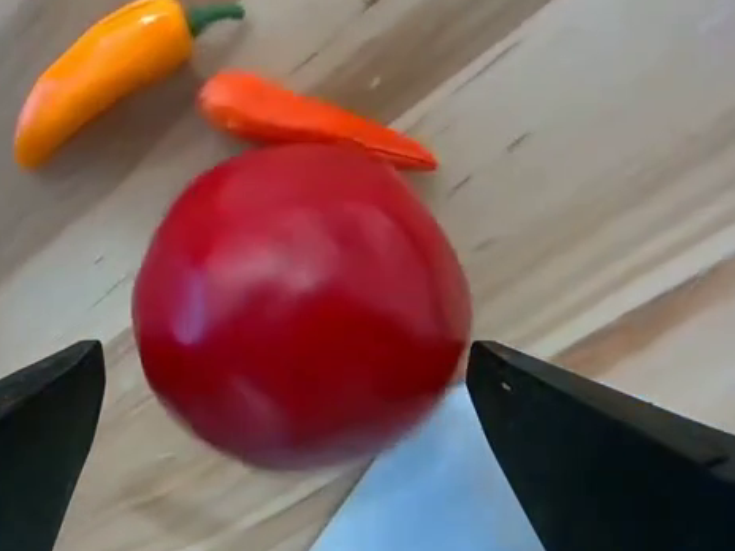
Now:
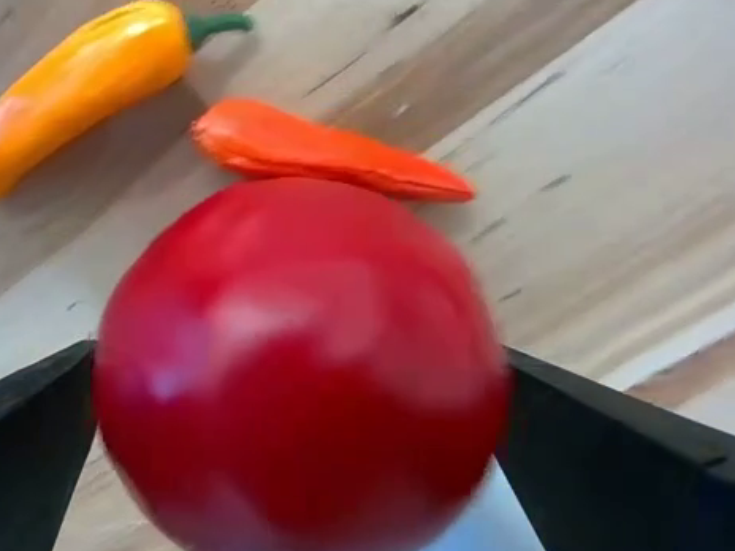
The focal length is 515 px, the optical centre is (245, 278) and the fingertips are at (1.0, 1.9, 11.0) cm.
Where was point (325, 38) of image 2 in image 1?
[308, 21]
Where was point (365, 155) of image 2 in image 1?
[343, 124]
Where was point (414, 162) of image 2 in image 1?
[384, 132]
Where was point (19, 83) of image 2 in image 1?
[51, 69]
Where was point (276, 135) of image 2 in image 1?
[269, 106]
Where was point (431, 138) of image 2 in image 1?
[401, 108]
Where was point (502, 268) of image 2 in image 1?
[466, 227]
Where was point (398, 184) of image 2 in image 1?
[370, 151]
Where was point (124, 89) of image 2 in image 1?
[138, 71]
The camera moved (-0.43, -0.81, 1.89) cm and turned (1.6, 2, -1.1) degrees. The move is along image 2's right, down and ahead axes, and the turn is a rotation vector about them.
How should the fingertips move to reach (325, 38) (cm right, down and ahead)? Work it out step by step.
Same point in image 1: (308, 21)
Lens distortion: small
With the camera's turn undone = (308, 21) rotated by (-1.6, -2, 1.1) degrees = (294, 41)
Shift in x = 294 - 325 = -31 px
Pixels from centre = 294 - 245 = 49 px
Depth = (focal length · move right - pixels from centre · move ahead) / shift = (515 · (-0.43) - 49 · 1.89) / (-31) = (-221.45 - 92.61) / (-31) = -314.06 / (-31) = 10.1 cm
Right of the camera = (x - centre x) · depth / focal length = (325 - 245) · 10.1 / 515 = 1.6 cm
Down from the camera = (y - centre y) · depth / focal length = (38 - 278) · 10.1 / 515 = -4.7 cm
Offset = (right, down, depth) - fingertips = (1.6, -4.7, 10.1) - (1.0, 1.9, 11.0) = (0.6, -6.6, -0.9) cm
Between the fingers? no
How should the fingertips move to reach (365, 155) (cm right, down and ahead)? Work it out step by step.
Same point in image 1: (343, 124)
Lens distortion: small
With the camera's turn undone = (343, 124) rotated by (-1.6, -2, 1.1) degrees = (327, 142)
Shift in x = 327 - 365 = -38 px
Pixels from centre = 327 - 245 = 82 px
Depth = (focal length · move right - pixels from centre · move ahead) / shift = (515 · (-0.43) - 82 · 1.89) / (-38) = (-221.45 - 154.98) / (-38) = -376.43 / (-38) = 9.9 cm
Right of the camera = (x - centre x) · depth / focal length = (365 - 245) · 9.9 / 515 = 2.3 cm
Down from the camera = (y - centre y) · depth / focal length = (155 - 278) · 9.9 / 515 = -2.4 cm
Offset = (right, down, depth) - fingertips = (2.3, -2.4, 9.9) - (1.0, 1.9, 11.0) = (1.3, -4.3, -1.1) cm
Between the fingers? no
